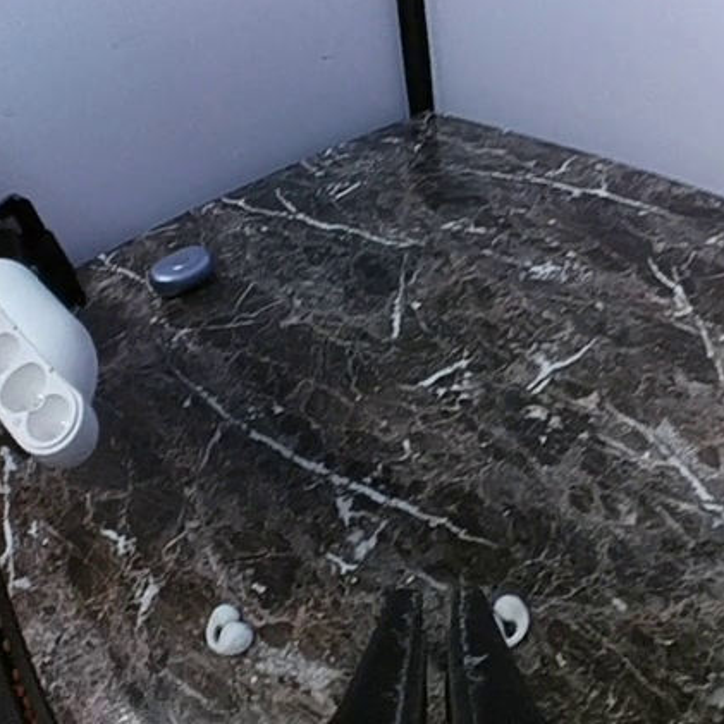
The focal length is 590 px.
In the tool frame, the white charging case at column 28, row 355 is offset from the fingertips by 4.7 in to the left, 0.5 in up and 2.5 in forward.
